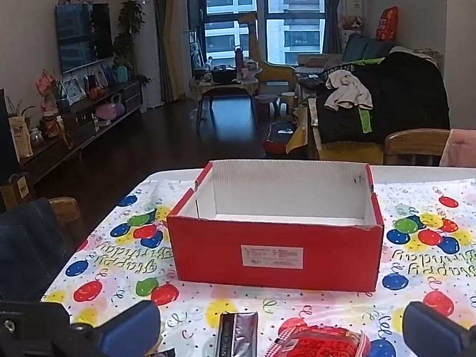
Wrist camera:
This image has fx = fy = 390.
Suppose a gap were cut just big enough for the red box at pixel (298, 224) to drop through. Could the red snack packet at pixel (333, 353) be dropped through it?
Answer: Yes.
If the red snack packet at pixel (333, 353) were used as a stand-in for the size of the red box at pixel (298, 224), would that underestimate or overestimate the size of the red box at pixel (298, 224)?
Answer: Underestimate.
